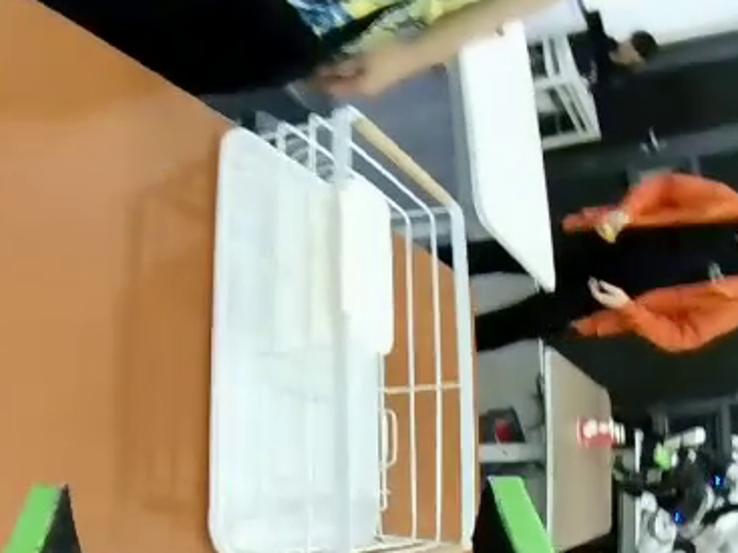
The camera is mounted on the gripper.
Depth to the spot at [636, 55], please. In cm, please. 471.7 cm, roughly.
Depth to the spot at [549, 364], please. In cm, please. 216.0 cm, roughly.
Depth to the spot at [292, 441], please. In cm, please. 73.8 cm, roughly.
